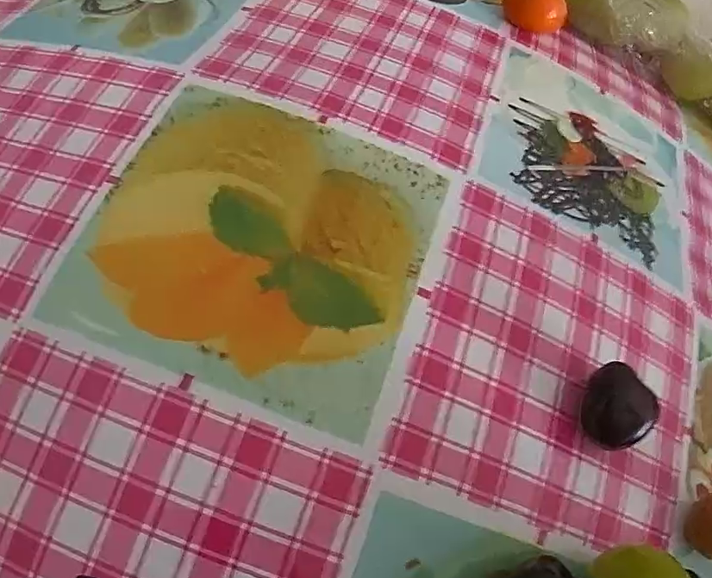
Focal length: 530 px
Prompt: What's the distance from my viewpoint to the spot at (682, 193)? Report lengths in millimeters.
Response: Depth: 257 mm.

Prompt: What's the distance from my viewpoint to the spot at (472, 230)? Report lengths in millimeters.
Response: Depth: 200 mm.

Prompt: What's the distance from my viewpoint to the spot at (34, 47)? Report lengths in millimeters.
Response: Depth: 204 mm.

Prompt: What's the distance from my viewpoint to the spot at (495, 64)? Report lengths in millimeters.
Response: Depth: 260 mm.

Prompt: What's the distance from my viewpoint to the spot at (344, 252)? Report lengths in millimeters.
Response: Depth: 181 mm.

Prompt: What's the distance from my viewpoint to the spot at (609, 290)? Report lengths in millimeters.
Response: Depth: 205 mm.

